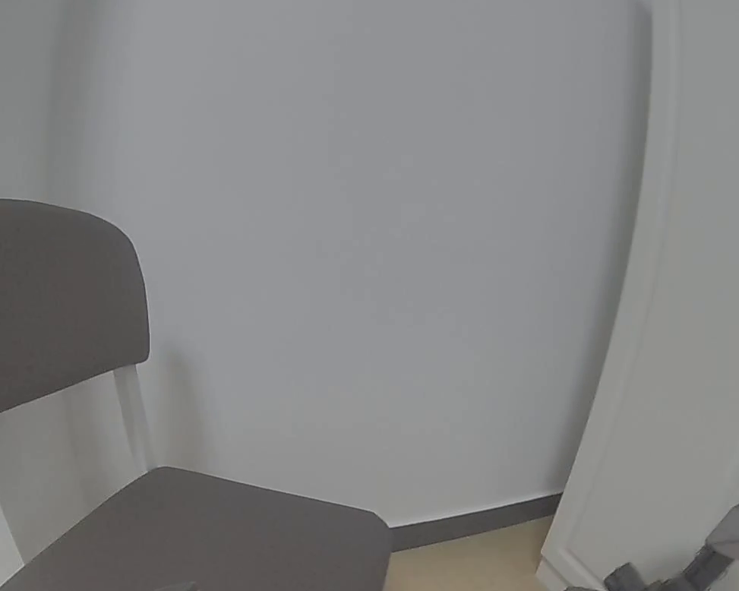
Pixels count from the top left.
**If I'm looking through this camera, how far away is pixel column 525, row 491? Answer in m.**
1.025 metres

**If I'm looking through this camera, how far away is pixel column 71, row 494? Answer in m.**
0.555 metres

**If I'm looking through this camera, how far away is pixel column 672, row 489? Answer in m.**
0.539 metres

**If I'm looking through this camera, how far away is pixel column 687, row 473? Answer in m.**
0.520 metres

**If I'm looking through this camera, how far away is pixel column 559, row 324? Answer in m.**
0.950 metres

